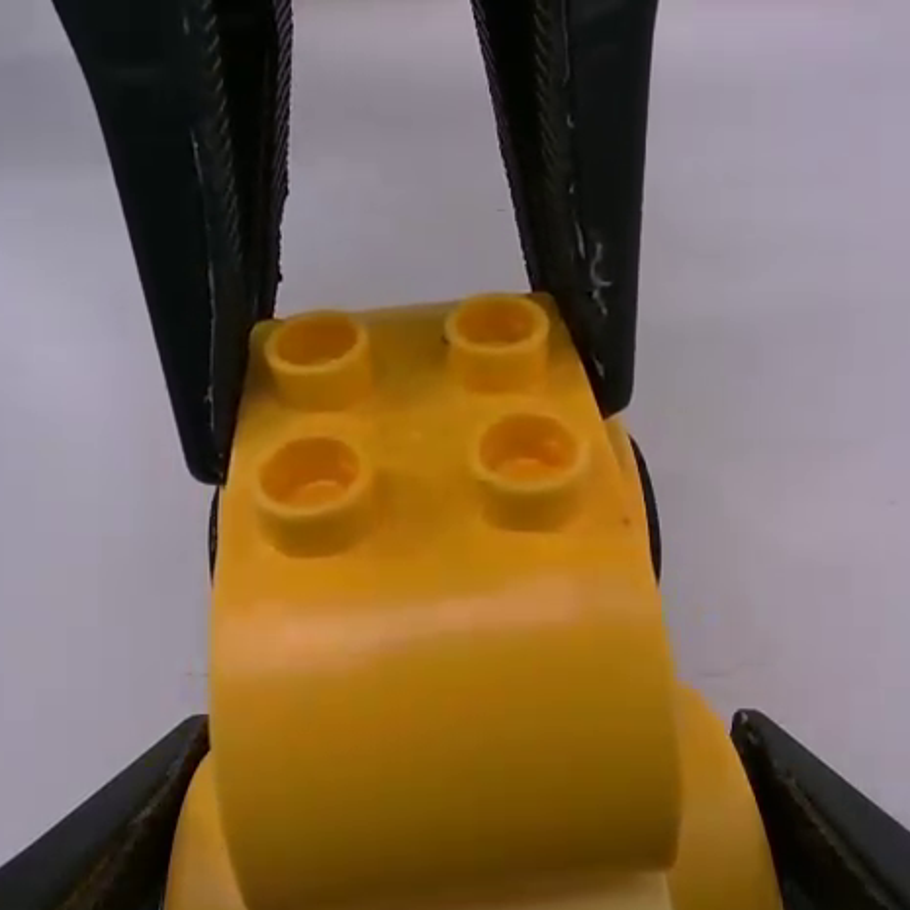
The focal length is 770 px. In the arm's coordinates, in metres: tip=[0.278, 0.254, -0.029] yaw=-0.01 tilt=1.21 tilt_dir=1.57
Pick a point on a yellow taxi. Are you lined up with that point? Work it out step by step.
Yellow taxi: pixel (445, 725)
Where the gripper would land if it went straight down: (481, 760)
Offset right in the picture ≈ -0.002 m
Offset up in the picture ≈ -0.014 m (measured in the arm's xy plane; from this camera angle, the point appears above the landing spot)
Picture right, in the arm's axes = (cos(yaw), sin(yaw)) = (cos(-0.01), sin(-0.01)) = (1.000, -0.010)
Picture up, in the arm's axes = (-sin(yaw), cos(yaw)) = (0.010, 1.000)
Move = offset right × picture right + offset up × picture up = -0.002 × (1.000, -0.010) + (-0.014) × (0.010, 1.000) = (-0.002, -0.014) m
Target = tip + move = (0.278, 0.254) + (-0.002, -0.014) = (0.276, 0.240) m
Length of the move = √((-0.002)² + (-0.014)²) = 0.014 m
Lined up (within 0.02 m)? 0.014 < 0.02, so yes
